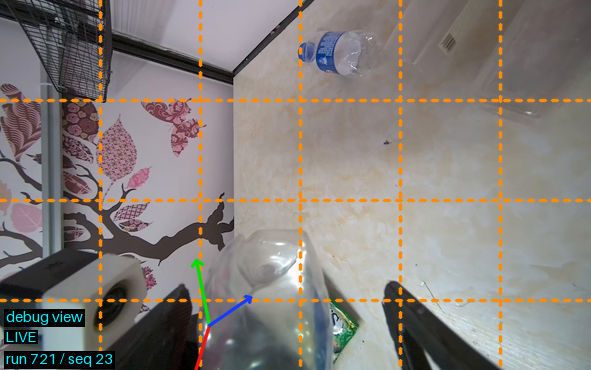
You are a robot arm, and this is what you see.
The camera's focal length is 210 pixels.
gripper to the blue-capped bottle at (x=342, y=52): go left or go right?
Going by the photo, right.
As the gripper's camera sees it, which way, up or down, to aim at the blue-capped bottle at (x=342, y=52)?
Move up in the image.
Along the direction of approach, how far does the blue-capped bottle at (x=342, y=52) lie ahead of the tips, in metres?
About 0.282 meters.
